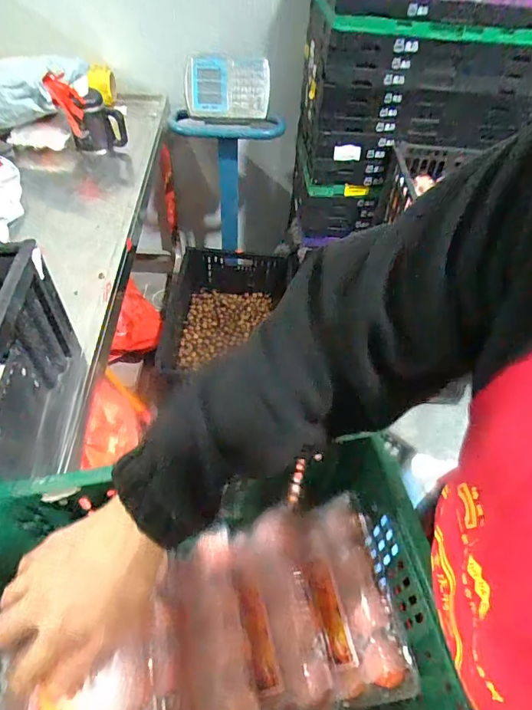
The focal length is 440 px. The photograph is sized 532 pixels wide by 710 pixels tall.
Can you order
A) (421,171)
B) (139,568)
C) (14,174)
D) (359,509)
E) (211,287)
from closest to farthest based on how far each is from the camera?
(139,568) → (359,509) → (14,174) → (421,171) → (211,287)

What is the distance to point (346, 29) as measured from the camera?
1.085 metres

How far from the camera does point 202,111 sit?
121.7 centimetres

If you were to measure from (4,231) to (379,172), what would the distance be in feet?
3.387

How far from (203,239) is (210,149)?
2.042 feet

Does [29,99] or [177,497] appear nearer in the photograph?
[177,497]

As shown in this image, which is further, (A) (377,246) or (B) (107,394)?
(B) (107,394)

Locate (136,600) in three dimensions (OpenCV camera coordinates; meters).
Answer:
(-0.101, 0.192, 0.343)

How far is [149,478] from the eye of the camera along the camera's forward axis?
1.018ft

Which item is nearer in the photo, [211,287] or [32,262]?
[32,262]

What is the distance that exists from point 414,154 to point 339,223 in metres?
0.316

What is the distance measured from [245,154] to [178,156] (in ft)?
0.714

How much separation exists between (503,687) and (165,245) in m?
1.812

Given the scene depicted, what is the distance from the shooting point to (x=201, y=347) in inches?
59.68

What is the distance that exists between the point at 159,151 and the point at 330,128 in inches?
21.36

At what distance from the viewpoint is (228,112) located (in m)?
1.257

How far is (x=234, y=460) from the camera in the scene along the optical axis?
31.4 centimetres

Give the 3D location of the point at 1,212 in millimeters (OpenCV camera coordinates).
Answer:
(-563, -303, 935)

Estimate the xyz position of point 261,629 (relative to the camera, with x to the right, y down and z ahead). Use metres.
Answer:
(-0.005, 0.291, 0.465)

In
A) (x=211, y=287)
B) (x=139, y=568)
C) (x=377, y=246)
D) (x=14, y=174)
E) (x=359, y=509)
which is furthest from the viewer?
(x=211, y=287)

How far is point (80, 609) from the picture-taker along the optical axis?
13.10 inches

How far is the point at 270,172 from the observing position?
64.93 inches

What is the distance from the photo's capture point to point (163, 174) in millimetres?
1544
